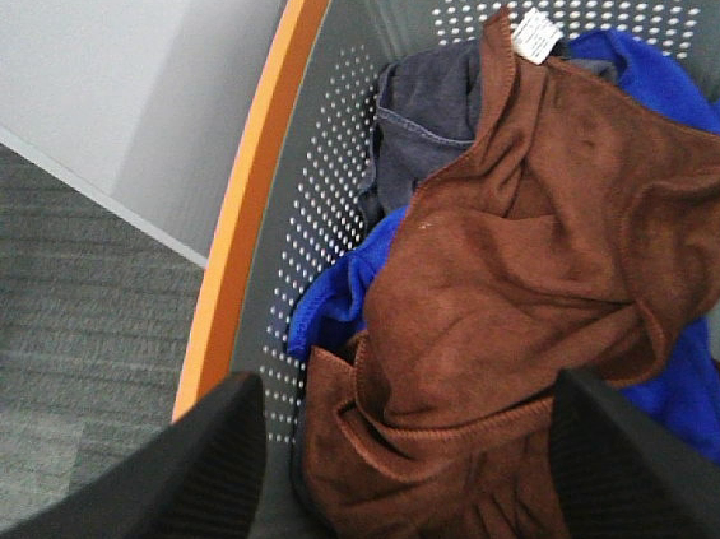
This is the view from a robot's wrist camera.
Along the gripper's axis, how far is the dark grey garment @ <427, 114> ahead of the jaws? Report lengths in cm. approximately 30.8 cm
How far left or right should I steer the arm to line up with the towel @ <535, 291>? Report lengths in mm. right 74 mm
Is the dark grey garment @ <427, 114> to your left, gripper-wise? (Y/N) N
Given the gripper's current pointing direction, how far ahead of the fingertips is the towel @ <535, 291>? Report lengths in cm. approximately 21.1 cm
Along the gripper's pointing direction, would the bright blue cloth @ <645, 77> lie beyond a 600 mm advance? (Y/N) N
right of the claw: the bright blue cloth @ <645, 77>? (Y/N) Y
